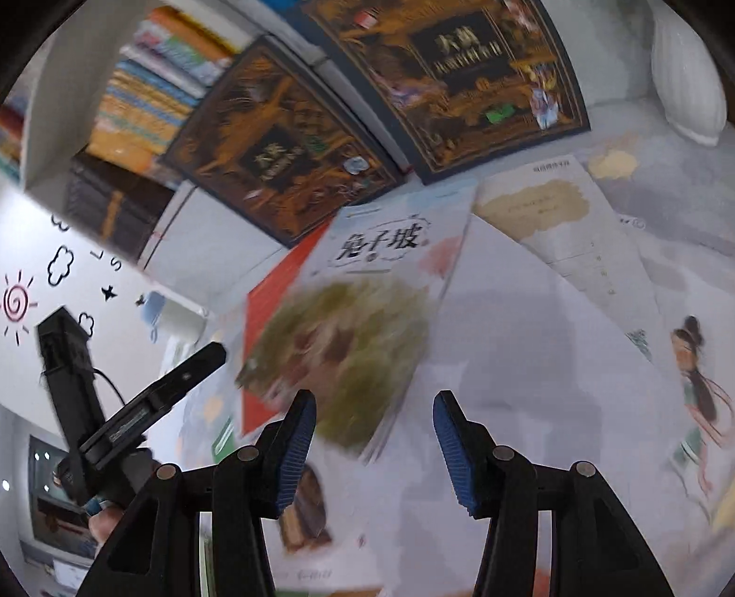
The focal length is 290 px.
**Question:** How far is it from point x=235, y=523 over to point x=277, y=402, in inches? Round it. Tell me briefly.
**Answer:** approx 6 inches

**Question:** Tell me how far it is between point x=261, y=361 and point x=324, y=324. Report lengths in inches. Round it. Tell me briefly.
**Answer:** 3 inches

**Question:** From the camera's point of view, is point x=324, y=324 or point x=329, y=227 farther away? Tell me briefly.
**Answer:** Point x=329, y=227 lies farther out.

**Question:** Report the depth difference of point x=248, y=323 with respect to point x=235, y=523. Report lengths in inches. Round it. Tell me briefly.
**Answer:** About 12 inches.

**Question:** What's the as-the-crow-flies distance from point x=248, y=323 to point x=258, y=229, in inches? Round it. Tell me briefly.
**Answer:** Straight line: 6 inches.

